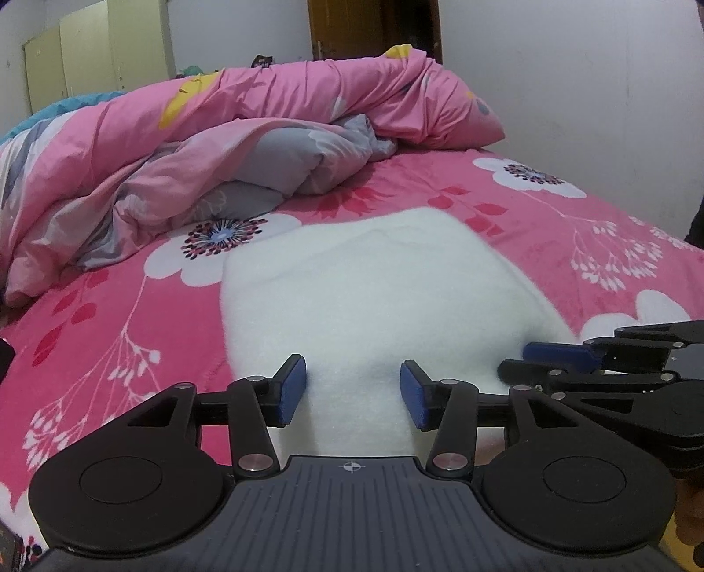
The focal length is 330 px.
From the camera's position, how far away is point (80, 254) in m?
0.414

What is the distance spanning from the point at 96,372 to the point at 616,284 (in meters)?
0.551

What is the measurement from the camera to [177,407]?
7.9cm

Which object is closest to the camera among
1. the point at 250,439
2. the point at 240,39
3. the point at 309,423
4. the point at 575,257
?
the point at 250,439

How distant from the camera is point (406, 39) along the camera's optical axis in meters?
2.005

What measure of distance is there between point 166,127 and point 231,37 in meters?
2.069

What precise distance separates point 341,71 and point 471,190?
0.358 m

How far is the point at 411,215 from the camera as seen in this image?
31.3 cm

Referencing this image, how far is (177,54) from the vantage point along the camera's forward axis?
1.634 metres

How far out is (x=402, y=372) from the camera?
0.142 m

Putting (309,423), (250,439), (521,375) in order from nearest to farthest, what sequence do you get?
(250,439) → (309,423) → (521,375)

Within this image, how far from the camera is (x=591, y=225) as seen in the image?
1.247ft

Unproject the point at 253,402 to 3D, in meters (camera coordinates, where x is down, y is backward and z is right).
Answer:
(0.032, -0.087, -0.028)

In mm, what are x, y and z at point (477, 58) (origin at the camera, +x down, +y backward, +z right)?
(-1207, -1314, 645)

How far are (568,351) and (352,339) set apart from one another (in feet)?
0.420

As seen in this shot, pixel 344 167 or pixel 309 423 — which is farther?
pixel 344 167

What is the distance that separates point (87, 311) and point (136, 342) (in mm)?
153

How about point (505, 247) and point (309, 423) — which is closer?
point (309, 423)

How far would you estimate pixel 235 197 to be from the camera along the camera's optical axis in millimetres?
481

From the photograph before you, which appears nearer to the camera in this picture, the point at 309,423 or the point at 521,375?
the point at 309,423

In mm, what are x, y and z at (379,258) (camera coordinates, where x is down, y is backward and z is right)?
(-24, -249, 20)

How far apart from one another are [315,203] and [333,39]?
1.987 meters

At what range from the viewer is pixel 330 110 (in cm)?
57.6
